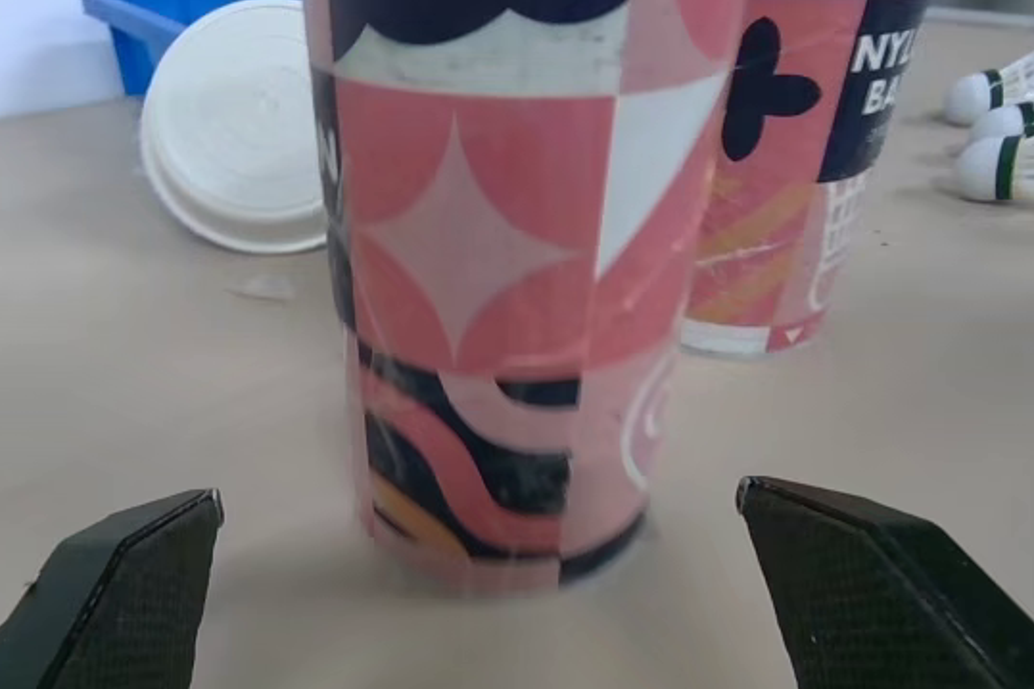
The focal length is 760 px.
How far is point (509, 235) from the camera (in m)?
0.107
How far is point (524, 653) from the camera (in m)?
0.144
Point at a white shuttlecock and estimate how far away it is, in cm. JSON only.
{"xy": [996, 167], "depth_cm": 30.7}
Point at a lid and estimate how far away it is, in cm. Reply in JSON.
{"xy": [229, 119], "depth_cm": 28.6}
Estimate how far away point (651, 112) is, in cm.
10.0
